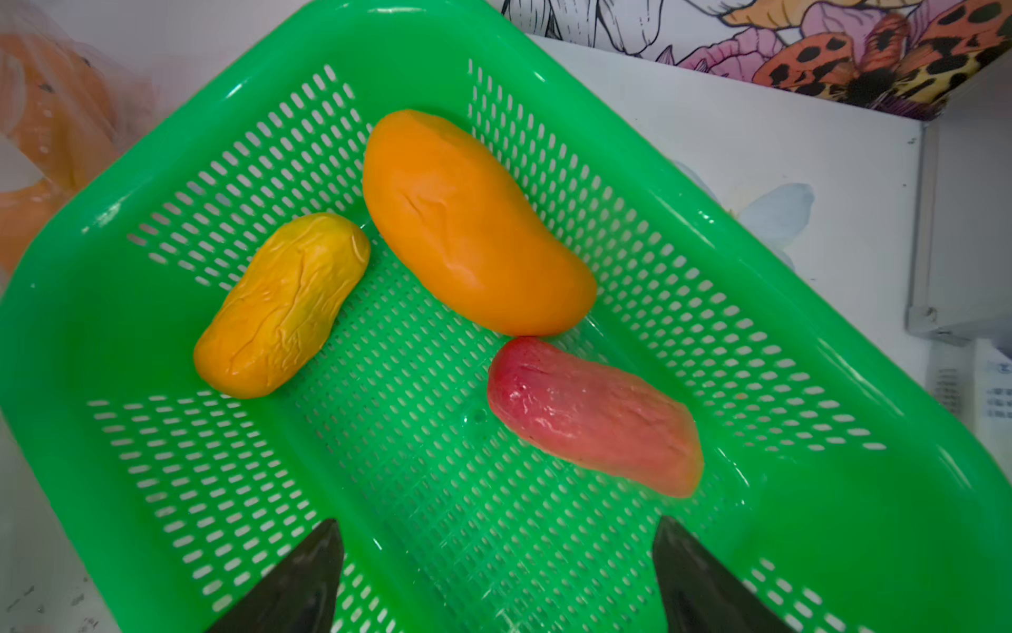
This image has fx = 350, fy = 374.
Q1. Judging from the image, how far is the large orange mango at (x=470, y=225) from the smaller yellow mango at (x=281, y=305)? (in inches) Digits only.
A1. 4.5

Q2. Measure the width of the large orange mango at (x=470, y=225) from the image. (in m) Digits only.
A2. 0.073

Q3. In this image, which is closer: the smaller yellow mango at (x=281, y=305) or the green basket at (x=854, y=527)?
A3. green basket

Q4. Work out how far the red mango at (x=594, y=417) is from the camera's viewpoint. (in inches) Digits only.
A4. 6.8

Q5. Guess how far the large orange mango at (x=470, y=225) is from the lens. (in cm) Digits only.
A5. 18.0

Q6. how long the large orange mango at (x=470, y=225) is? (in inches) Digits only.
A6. 5.7

